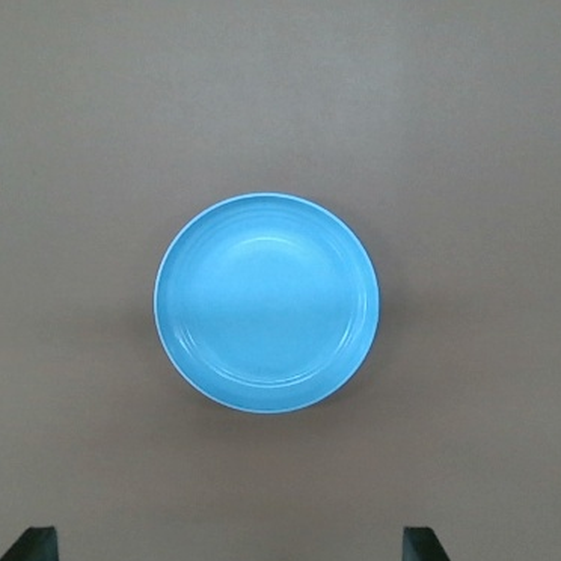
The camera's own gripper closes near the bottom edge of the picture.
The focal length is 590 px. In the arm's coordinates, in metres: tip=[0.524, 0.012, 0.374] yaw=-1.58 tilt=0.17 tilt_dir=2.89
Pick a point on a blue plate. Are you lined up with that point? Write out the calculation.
Blue plate: pixel (266, 296)
Spot straight below the gripper: (273, 282)
Error right in the image ~ -0.007 m
Error up in the image ~ -0.012 m
Image right, in the arm's axes = (cos(yaw), sin(yaw)) = (cos(-1.58), sin(-1.58)) = (-0.009, -1.000)
Image up, in the arm's axes = (-sin(yaw), cos(yaw)) = (1.000, -0.009)
Move = error right * image right + error up * image up = -0.007 * (-0.009, -1.000) + (-0.012) * (1.000, -0.009) = (-0.012, 0.007) m
Goal = tip + move = (0.524, 0.012) + (-0.012, 0.007) = (0.512, 0.019) m
Distance to move = sqrt((-0.012)**2 + 0.007**2) = 0.014 m
Lined up (within 0.02 m)? 0.014 < 0.02, so yes
